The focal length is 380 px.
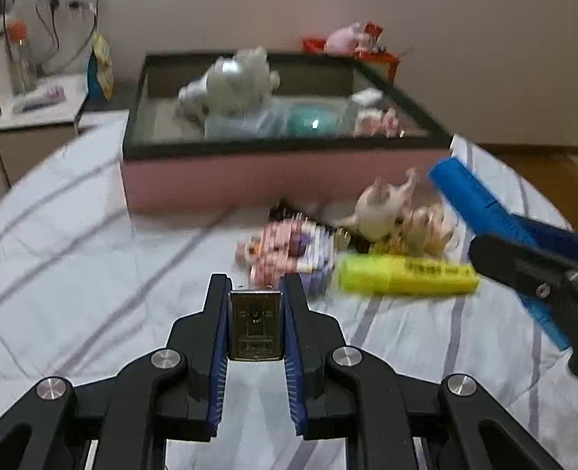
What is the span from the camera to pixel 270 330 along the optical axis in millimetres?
112

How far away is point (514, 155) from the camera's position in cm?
208.7

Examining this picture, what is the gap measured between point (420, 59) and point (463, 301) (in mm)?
1586

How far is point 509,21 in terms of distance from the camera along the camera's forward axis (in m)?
1.46

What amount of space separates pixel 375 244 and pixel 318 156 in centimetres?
7.9

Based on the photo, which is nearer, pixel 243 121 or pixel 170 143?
pixel 170 143

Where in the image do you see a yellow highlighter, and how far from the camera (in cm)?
[406,274], 24.4 cm

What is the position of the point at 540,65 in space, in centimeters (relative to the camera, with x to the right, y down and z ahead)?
(152.3, -91.8, 169.1)

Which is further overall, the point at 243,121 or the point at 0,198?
the point at 0,198

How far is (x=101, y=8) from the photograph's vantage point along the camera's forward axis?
1.03 metres

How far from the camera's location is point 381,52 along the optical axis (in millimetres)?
1310

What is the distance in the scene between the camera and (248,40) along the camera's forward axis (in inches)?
50.30

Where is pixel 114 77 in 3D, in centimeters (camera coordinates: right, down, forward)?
(-65.4, -58.5, 122.2)

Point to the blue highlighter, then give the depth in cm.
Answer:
(473, 195), 14.7 cm

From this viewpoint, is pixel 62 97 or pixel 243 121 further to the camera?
pixel 62 97

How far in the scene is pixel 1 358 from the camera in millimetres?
162

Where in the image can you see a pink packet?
(291,249)

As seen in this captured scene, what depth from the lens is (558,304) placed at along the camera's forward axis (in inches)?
4.07

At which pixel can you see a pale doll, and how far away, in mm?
(382,206), 257 mm

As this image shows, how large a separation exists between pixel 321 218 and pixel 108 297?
0.552ft

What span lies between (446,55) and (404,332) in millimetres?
1718
